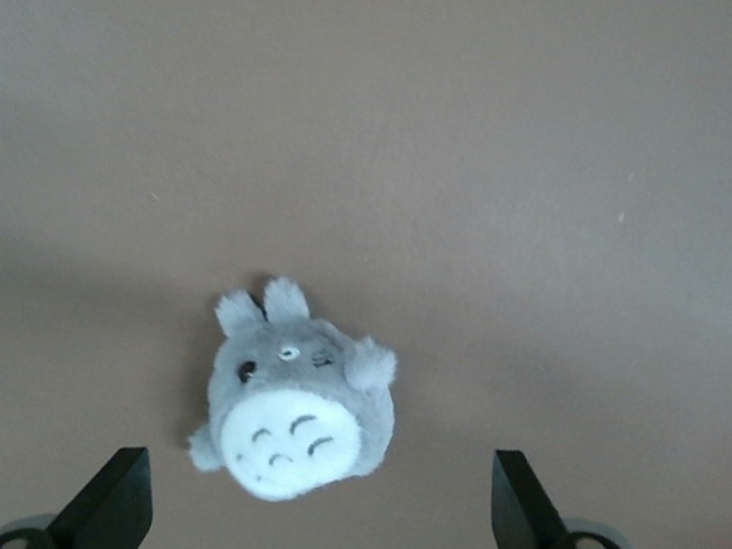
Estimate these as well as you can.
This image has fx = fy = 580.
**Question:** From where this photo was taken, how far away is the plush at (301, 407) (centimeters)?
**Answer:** about 23.6 centimeters

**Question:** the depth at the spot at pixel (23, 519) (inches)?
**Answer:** about 11.4 inches

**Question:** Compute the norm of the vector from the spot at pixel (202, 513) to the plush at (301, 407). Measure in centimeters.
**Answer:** about 12.4 centimeters

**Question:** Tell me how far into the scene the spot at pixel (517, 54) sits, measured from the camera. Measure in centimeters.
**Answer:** about 30.9 centimeters

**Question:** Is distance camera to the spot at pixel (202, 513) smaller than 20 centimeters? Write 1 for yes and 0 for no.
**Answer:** 0

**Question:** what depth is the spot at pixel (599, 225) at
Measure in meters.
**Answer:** about 0.341 meters

